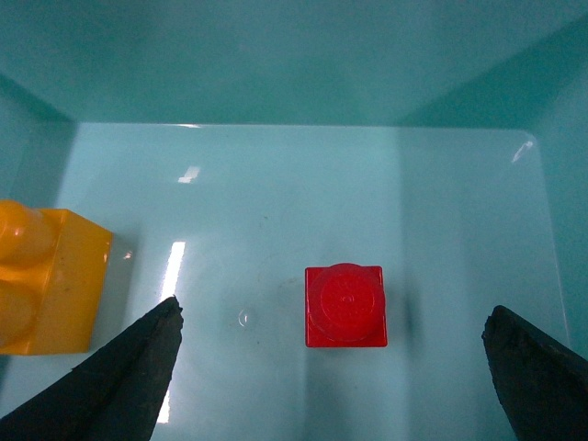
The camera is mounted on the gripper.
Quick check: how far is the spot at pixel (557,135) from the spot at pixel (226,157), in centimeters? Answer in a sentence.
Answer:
The spot at pixel (226,157) lies at a distance from the spot at pixel (557,135) of about 17.5 centimeters.
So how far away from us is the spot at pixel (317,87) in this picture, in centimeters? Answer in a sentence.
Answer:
The spot at pixel (317,87) has a depth from the camera of 18.4 centimeters.
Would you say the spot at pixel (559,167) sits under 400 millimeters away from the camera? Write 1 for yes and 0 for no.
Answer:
1
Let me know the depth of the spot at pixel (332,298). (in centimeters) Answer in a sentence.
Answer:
Looking through the camera, the spot at pixel (332,298) is about 13.1 centimeters away.
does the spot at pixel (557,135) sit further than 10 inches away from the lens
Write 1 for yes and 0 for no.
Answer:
0
